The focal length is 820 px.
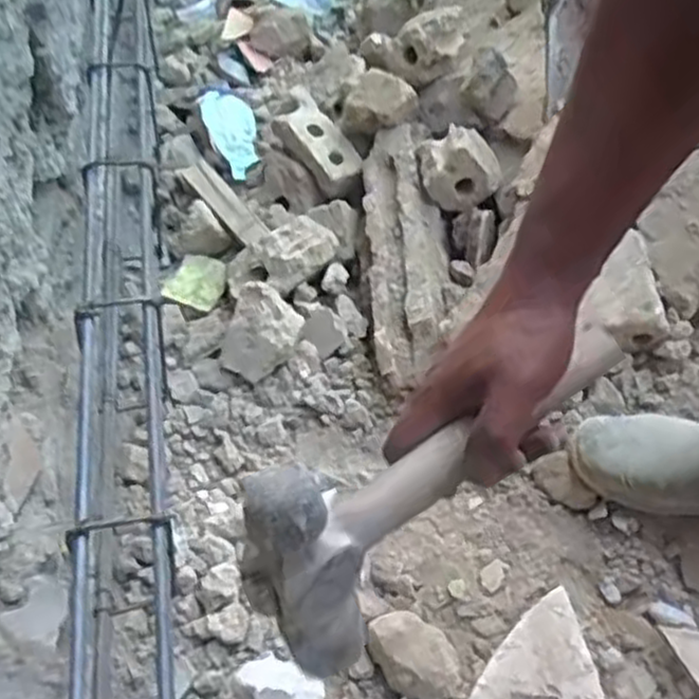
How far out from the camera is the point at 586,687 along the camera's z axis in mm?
725

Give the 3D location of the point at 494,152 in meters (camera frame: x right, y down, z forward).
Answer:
(0.189, -0.257, 1.084)

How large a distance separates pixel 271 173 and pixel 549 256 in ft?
2.531

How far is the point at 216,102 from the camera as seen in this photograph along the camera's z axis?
1.328 m

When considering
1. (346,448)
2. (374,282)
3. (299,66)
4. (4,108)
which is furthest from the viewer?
(299,66)

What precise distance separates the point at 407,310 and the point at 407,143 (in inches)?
12.11

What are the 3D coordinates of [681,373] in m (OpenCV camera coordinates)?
(0.358, 0.027, 0.892)

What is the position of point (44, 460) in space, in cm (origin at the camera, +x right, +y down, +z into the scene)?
(-24.2, 8.8, 63.8)

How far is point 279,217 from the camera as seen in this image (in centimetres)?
118.6

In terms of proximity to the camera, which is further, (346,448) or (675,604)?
(346,448)

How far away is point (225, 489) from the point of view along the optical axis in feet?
2.863

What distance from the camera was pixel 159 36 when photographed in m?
1.515

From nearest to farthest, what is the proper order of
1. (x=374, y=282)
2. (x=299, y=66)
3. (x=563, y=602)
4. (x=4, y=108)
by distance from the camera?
(x=4, y=108) → (x=563, y=602) → (x=374, y=282) → (x=299, y=66)

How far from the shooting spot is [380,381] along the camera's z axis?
0.944 meters

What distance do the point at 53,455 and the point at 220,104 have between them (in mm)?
826

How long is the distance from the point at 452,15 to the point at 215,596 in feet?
3.146

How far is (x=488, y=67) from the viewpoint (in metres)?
1.112

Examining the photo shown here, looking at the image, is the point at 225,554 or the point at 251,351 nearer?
the point at 225,554

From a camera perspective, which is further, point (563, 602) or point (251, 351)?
point (251, 351)

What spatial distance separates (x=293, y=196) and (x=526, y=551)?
59.3 cm

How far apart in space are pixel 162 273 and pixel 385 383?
347 mm

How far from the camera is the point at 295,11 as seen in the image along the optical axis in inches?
61.52

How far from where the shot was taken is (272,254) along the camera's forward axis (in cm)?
103.2
